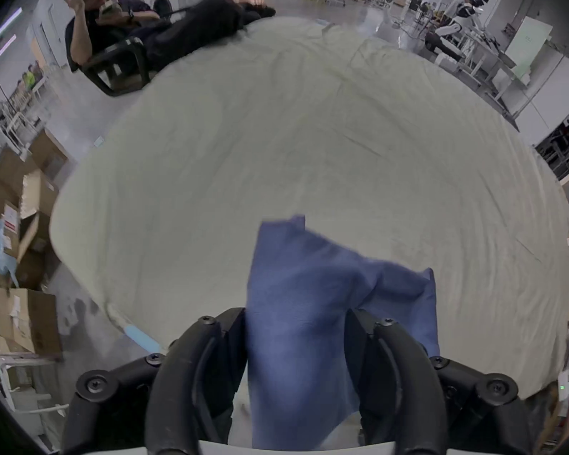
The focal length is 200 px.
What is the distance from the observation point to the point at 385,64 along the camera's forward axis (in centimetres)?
43.5

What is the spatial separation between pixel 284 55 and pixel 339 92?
212 millimetres

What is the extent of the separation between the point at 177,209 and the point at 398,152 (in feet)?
1.16

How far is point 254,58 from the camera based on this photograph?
1.295 ft

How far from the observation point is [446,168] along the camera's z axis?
0.30 meters

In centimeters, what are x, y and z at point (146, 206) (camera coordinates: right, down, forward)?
(-18.9, -2.7, 23.8)

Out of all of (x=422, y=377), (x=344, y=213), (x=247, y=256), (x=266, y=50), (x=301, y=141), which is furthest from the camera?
(x=266, y=50)

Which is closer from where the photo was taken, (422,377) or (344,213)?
(422,377)

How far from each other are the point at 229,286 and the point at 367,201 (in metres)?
0.21

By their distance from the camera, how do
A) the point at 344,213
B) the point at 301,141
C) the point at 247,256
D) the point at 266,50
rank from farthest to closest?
the point at 266,50
the point at 301,141
the point at 344,213
the point at 247,256

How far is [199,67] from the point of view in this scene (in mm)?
380

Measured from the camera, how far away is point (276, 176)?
269 mm

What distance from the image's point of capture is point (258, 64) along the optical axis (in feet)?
1.25

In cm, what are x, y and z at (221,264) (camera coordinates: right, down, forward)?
(-7.0, 4.1, 21.8)

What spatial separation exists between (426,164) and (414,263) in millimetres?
192

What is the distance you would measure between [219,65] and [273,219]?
1.433ft

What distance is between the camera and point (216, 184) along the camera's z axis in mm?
256

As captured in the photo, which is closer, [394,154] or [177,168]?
[177,168]

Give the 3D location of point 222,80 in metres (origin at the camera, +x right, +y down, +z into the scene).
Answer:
(-0.139, -0.314, 0.352)

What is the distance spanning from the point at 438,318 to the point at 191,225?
1.128ft

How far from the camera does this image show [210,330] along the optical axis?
0.08 m

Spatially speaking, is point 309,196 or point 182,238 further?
point 309,196

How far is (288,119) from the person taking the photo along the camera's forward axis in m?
0.31
